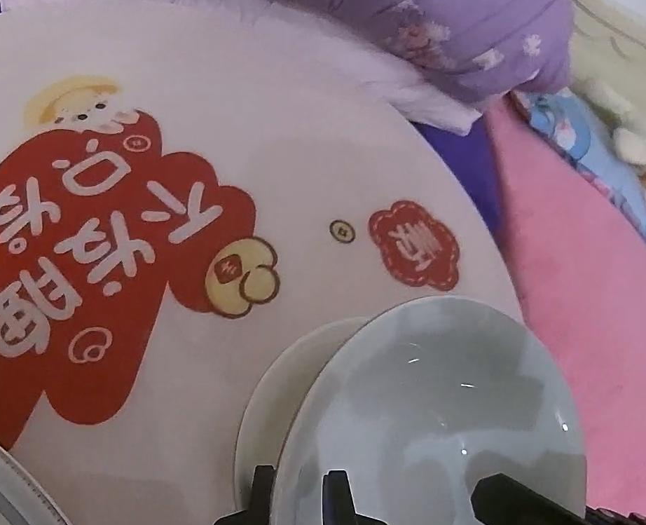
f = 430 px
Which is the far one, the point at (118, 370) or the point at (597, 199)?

point at (597, 199)

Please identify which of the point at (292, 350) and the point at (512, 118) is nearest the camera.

point at (292, 350)

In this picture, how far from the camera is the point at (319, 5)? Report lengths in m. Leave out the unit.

0.618

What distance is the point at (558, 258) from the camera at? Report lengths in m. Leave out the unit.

0.759

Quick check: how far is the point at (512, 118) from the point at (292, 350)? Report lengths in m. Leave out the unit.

0.967

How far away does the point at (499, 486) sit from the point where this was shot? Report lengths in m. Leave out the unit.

0.147

